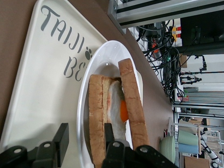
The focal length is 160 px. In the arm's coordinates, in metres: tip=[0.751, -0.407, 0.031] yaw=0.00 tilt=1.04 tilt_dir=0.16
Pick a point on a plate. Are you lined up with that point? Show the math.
Plate: pixel (103, 56)
Where the gripper would land, going straight down: (65, 127)
Error right in the picture: about 0.048 m
Error up in the picture: about 0.085 m
Picture right, in the arm's axes = (cos(yaw), sin(yaw)) = (cos(0.00), sin(0.00)) = (1.000, 0.000)
Picture up, in the arm's axes = (-sin(yaw), cos(yaw)) = (0.000, 1.000)
Move = error right * picture right + error up * picture up = 0.048 * (1.000, 0.000) + 0.085 * (0.000, 1.000) = (0.048, 0.085) m
Target = tip + move = (0.751, -0.407) + (0.048, 0.085) = (0.799, -0.322) m
Distance to move = sqrt(0.048^2 + 0.085^2) = 0.098 m
Lined up (within 0.02 m)? 0.098 >= 0.02, so no
